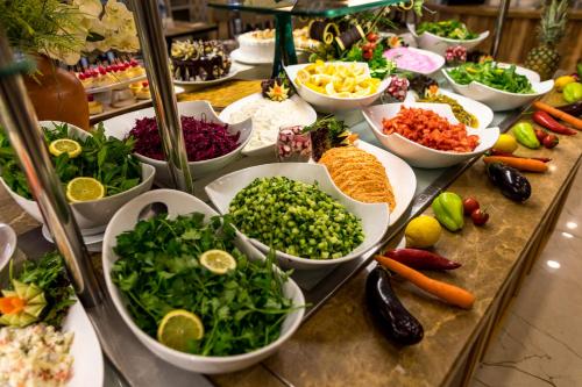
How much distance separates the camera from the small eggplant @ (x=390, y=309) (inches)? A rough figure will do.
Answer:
Approx. 30in
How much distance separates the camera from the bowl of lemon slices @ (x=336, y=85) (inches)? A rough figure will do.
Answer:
Approx. 54in
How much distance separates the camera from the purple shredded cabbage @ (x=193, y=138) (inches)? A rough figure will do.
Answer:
Approx. 41in
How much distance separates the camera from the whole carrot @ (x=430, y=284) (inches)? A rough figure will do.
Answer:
Approx. 32in
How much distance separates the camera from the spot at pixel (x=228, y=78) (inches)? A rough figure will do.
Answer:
Approx. 67in
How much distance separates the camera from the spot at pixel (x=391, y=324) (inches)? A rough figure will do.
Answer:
Approx. 29in
